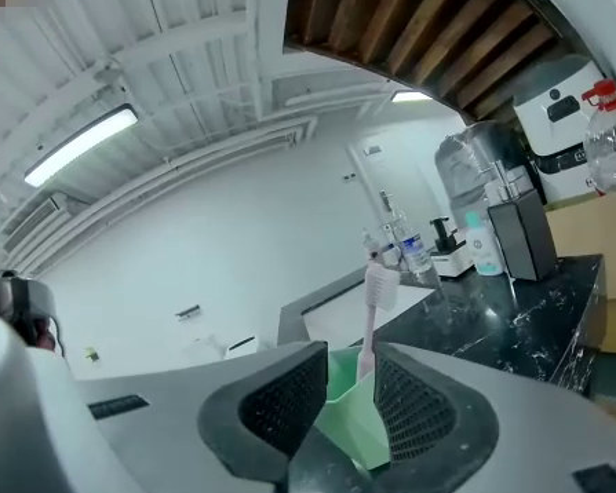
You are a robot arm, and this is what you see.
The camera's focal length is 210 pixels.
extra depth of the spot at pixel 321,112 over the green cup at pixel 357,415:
2.36 meters
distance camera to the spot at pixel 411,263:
0.54 meters
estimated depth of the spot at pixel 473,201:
1.11 meters
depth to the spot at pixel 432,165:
2.96 meters
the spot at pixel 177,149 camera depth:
2.27 meters
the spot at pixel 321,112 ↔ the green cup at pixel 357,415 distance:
3.04 meters
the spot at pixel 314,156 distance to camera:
2.80 meters
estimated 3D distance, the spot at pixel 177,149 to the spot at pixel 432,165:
3.75 meters
